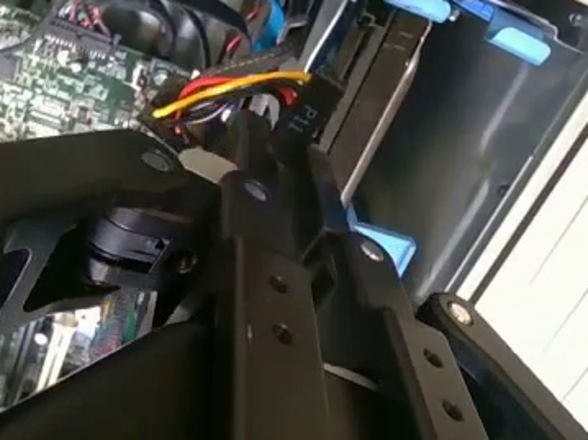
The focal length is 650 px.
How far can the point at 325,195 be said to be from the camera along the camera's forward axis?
0.443ft

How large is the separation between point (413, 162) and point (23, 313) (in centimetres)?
19.5

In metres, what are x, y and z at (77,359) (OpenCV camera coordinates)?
(-0.130, 0.084, 0.386)

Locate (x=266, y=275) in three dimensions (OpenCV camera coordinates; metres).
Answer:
(-0.004, 0.008, 0.092)

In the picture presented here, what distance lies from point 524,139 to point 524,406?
4.67 inches

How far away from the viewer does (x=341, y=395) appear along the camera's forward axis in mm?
89

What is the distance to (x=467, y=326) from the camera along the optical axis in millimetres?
114

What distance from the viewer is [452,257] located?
0.215m

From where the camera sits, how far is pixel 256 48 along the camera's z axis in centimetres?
23.5

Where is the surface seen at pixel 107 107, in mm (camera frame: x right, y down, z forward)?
(-93, -56, 314)

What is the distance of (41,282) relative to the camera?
0.095m

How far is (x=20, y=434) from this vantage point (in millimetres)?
63

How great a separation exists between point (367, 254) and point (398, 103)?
0.083 m

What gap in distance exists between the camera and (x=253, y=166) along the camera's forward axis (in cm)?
13.2

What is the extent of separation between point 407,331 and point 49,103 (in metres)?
0.264

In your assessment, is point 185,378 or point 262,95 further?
point 262,95

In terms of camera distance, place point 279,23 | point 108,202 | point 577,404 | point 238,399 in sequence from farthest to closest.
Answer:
point 577,404 → point 279,23 → point 108,202 → point 238,399

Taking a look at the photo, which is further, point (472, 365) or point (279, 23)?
point (279, 23)

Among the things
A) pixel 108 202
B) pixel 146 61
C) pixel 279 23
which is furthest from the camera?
pixel 146 61

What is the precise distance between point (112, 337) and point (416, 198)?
154 millimetres

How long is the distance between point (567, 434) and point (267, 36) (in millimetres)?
172

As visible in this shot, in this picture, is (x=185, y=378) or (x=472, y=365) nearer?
(x=185, y=378)

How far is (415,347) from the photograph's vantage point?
0.094 metres
